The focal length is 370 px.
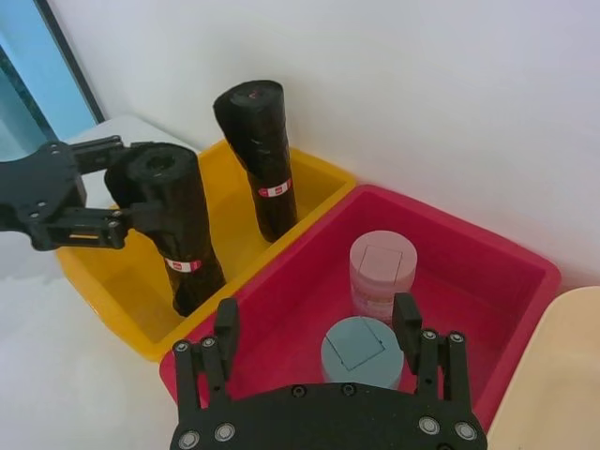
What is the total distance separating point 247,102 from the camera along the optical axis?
0.29 metres

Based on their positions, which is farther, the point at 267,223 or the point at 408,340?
the point at 267,223

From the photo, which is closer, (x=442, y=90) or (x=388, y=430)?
(x=388, y=430)

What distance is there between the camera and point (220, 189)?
0.45 m

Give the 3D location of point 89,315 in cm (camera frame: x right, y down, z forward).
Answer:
(-20.4, 8.7, 35.2)

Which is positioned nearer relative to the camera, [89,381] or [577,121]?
[577,121]

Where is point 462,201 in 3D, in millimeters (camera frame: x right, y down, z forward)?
(134, -20, 305)

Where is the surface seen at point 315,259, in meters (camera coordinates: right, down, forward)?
(0.012, 0.030, 0.324)

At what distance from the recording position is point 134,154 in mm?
246

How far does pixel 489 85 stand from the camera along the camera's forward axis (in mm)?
240

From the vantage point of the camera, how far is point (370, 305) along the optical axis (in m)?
0.28

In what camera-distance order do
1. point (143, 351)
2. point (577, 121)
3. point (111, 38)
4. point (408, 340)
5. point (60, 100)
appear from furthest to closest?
1. point (60, 100)
2. point (111, 38)
3. point (143, 351)
4. point (577, 121)
5. point (408, 340)

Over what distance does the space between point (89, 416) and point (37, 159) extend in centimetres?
20.4

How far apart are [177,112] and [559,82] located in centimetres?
47.8

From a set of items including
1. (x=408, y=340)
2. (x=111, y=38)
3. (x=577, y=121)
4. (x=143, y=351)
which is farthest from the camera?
(x=111, y=38)

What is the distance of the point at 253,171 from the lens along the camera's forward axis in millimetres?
328

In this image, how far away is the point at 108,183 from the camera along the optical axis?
233 millimetres

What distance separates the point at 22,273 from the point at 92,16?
39.7 cm

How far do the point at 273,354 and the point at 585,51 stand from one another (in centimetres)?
29.0

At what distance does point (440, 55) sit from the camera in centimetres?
25.0

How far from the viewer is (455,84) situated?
0.836 feet

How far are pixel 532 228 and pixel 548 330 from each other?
0.245ft
